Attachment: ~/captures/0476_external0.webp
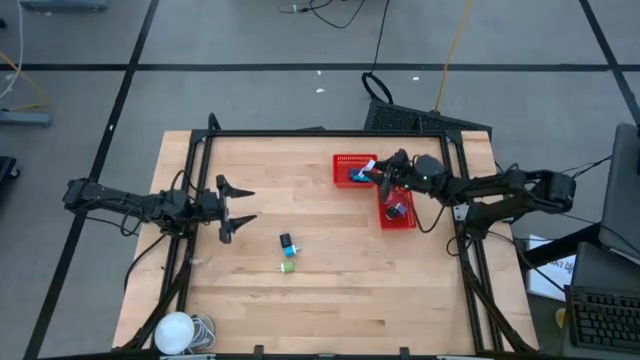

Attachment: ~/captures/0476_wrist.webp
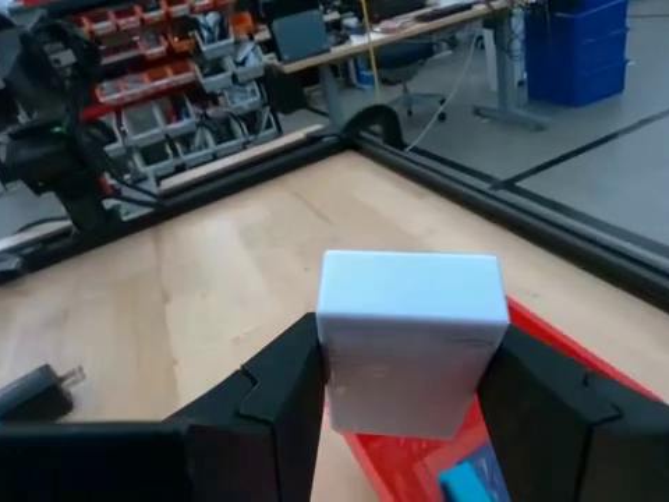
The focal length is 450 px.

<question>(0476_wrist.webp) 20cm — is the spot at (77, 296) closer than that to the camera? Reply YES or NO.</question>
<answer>NO</answer>
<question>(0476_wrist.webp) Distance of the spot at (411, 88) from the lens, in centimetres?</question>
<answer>378cm</answer>
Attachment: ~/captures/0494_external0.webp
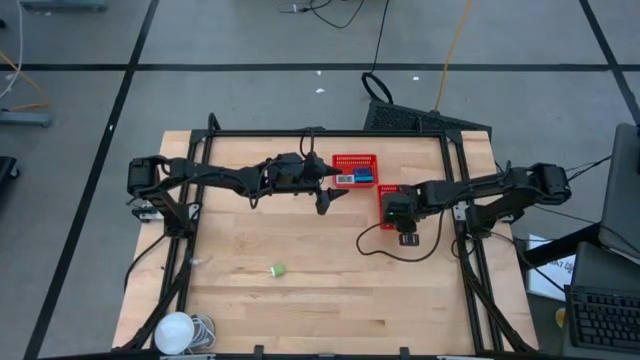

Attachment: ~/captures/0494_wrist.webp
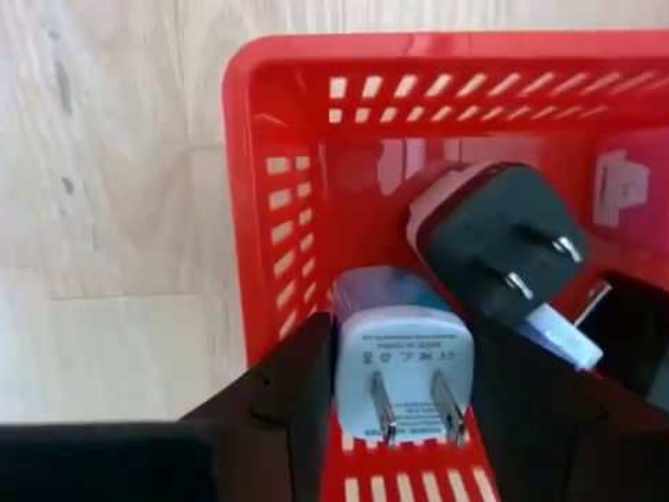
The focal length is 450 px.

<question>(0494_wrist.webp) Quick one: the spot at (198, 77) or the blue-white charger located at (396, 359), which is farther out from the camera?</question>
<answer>the spot at (198, 77)</answer>
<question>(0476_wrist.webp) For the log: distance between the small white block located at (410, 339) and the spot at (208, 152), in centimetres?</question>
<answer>220cm</answer>
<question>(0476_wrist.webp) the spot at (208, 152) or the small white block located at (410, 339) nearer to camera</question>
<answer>the small white block located at (410, 339)</answer>
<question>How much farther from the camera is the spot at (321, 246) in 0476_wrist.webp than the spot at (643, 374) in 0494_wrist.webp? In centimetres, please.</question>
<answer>34cm</answer>
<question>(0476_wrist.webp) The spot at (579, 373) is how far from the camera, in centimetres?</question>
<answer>7cm</answer>
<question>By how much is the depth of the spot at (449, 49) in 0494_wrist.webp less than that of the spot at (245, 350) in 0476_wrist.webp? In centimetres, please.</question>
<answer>27cm</answer>
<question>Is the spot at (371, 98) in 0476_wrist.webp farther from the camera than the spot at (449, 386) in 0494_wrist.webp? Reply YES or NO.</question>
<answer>YES</answer>
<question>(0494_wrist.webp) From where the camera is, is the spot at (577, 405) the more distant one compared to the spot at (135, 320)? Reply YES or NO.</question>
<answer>NO</answer>
